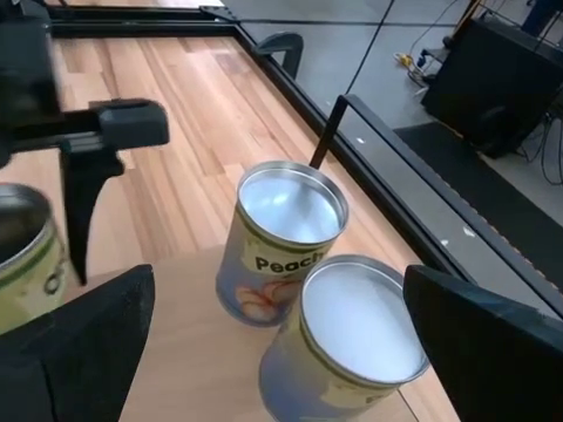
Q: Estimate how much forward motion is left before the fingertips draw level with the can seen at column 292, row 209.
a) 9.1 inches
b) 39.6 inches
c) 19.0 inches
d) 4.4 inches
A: d)
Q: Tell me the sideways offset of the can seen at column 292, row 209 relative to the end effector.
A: 0.5 inches to the right
